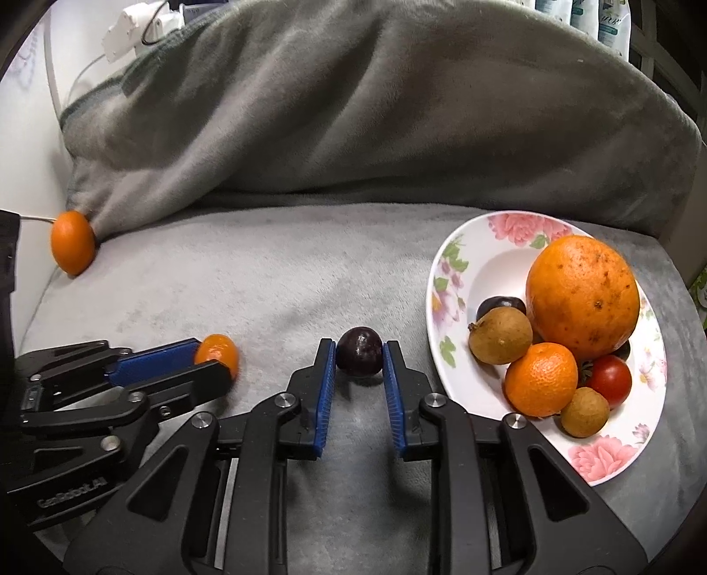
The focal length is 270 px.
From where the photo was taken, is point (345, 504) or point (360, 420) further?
point (360, 420)

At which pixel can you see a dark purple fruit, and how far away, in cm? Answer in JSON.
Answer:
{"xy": [359, 351], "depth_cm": 11.4}

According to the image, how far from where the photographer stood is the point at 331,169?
185mm

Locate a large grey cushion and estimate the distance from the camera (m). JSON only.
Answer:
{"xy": [376, 110], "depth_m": 0.149}

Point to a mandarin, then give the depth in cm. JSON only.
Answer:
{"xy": [541, 379], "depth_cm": 9.0}

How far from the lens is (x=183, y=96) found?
13.6cm

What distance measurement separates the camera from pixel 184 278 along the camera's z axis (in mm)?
171

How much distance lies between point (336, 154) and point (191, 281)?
13.6cm

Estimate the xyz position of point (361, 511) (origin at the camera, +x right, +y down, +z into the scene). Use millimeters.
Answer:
(2, 95, 82)

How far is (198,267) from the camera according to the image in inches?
6.97

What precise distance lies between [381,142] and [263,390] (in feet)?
0.536

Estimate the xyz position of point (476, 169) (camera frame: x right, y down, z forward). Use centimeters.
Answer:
(8.8, -8.0, 17.3)

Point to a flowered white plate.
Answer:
[494, 252]

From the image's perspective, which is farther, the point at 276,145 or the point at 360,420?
the point at 276,145

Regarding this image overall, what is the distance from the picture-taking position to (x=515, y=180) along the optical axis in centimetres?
17.8

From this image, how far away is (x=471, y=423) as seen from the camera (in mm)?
64

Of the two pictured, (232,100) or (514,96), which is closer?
(514,96)

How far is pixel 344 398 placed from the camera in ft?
0.385

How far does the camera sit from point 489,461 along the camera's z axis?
0.202ft

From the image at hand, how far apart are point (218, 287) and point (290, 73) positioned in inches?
5.80

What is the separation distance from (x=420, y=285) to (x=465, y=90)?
0.128 m
